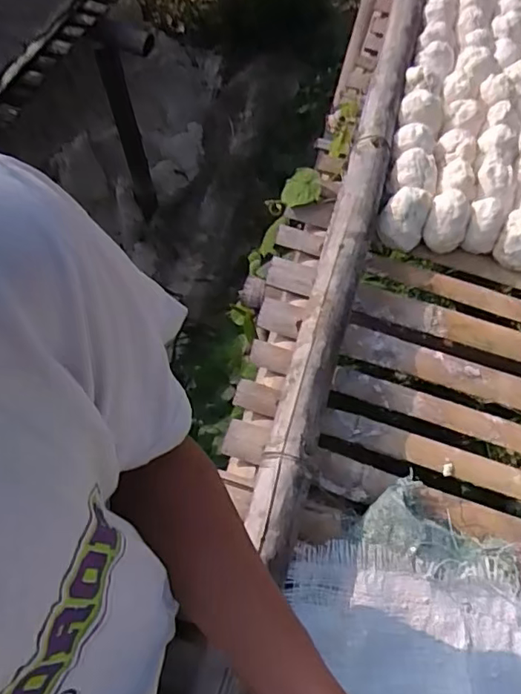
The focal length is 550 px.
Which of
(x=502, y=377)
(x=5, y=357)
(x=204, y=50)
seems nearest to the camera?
(x=5, y=357)

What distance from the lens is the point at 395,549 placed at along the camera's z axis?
2.036 ft

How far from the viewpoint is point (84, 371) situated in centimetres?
23.8

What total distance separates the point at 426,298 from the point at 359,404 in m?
0.207

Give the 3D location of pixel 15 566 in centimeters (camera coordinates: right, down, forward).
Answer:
(-9.9, 8.9, 22.3)

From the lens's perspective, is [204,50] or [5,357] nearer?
[5,357]

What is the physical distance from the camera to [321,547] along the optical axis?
621mm

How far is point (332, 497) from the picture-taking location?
681 mm

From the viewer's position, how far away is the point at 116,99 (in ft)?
4.395

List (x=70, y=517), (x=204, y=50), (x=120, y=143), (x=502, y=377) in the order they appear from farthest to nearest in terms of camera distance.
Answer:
(x=204, y=50) → (x=120, y=143) → (x=502, y=377) → (x=70, y=517)

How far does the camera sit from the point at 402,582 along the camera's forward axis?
61.6 cm

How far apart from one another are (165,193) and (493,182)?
1.079 metres

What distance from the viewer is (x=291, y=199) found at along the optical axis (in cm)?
86.4

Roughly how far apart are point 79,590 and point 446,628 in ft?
1.591

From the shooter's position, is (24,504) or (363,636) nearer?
(24,504)

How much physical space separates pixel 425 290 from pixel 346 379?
19.7 cm

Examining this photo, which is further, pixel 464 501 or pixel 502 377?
pixel 502 377

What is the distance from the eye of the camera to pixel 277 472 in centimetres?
59.9

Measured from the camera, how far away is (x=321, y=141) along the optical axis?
3.076 feet

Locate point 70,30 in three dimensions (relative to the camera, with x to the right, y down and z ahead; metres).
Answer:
(-0.367, -0.612, 1.068)

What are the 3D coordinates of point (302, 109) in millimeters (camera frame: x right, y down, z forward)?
(133, -754, 1750)

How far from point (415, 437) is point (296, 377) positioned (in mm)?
196

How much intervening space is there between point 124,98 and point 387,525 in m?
1.155
